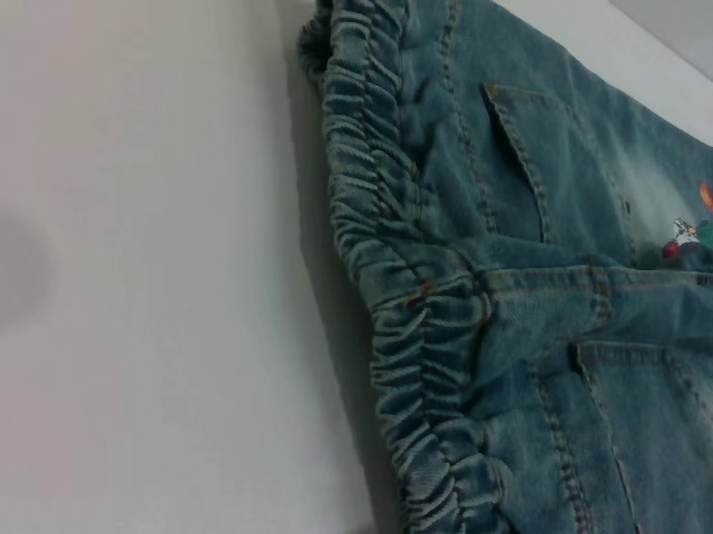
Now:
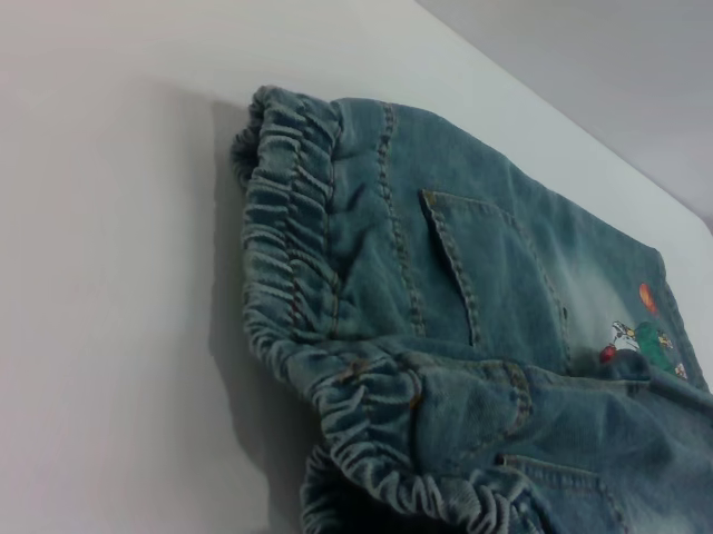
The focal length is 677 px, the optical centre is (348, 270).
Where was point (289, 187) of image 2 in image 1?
[363, 77]
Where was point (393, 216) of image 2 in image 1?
[459, 109]
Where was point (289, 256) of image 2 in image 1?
[369, 146]
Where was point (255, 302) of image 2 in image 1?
[341, 194]
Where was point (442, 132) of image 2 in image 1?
[501, 22]
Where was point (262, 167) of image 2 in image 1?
[337, 56]
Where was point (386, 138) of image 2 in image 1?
[448, 28]
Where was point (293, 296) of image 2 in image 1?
[377, 186]
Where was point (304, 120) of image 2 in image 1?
[372, 6]
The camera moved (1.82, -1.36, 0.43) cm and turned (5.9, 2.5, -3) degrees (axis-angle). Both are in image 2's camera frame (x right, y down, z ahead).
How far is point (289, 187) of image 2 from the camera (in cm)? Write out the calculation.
In image 1: (363, 77)
Lens distortion: small
Corrected for the turn = (363, 77) rotated by (-5.9, -2.5, 3) degrees = (341, 151)
Parallax in x = 341 - 289 = 52 px
Pixels from centre = 341 - 348 = -7 px
Depth = (focal length * move right - pixels from centre * move ahead) / parallax = (677 * 1.82 - (-7) * 0.43) / 52 = (1232.14 - (-3.01)) / 52 = 1235.15 / 52 = 23.8 cm
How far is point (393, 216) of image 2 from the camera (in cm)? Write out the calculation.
In image 1: (459, 109)
Lens distortion: small
Corrected for the turn = (459, 109) rotated by (-5.9, -2.5, 3) degrees = (433, 187)
Parallax in x = 433 - 393 = 40 px
Pixels from centre = 433 - 348 = 85 px
Depth = (focal length * move right - pixels from centre * move ahead) / parallax = (677 * 1.82 - 85 * 0.43) / 40 = (1232.14 - 36.55) / 40 = 1195.59 / 40 = 29.9 cm
